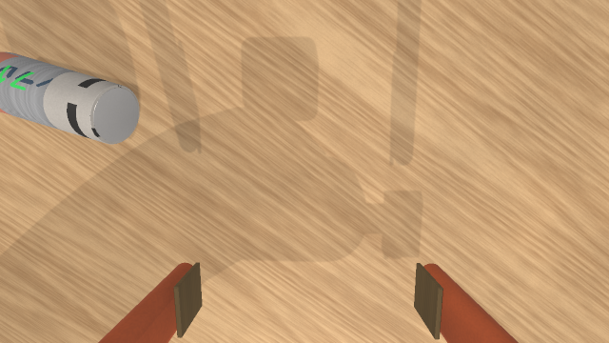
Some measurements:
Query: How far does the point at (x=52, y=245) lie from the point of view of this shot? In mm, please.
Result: 167 mm
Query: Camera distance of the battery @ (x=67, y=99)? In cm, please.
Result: 11.7 cm
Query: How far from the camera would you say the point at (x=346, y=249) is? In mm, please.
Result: 157 mm
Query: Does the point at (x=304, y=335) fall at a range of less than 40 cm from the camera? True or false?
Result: True
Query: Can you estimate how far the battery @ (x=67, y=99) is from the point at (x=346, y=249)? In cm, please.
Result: 17.0 cm
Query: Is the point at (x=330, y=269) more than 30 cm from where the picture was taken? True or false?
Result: False
